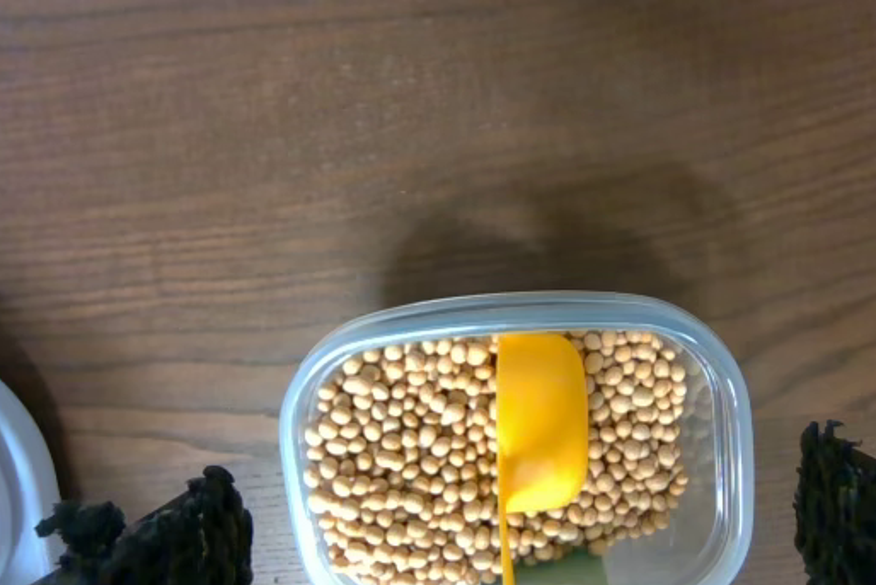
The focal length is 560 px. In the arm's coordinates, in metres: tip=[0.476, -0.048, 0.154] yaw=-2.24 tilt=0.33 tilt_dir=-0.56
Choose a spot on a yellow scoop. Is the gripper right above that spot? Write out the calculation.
Yellow scoop: at (542, 374)
Going straight down, the gripper lands at: (512, 374)
Gap right in the image ≈ 0.011 m
Gap up in the image ≈ -0.001 m
Image right, in the arm's axes = (cos(yaw), sin(yaw)) = (cos(-2.24), sin(-2.24)) = (-0.620, -0.784)
Image up, in the arm's axes = (-sin(yaw), cos(yaw)) = (0.784, -0.620)
Move = gap right * image right + gap up * image up = 0.011 * (-0.620, -0.784) + (-0.001) * (0.784, -0.620) = (-0.008, -0.008) m
Target = tip + move = (0.476, -0.048) + (-0.008, -0.008) = (0.468, -0.056) m
Distance to move = sqrt((-0.008)^2 + (-0.008)^2) = 0.011 m
Lined up (within 0.02 m)? 0.011 < 0.02, so yes
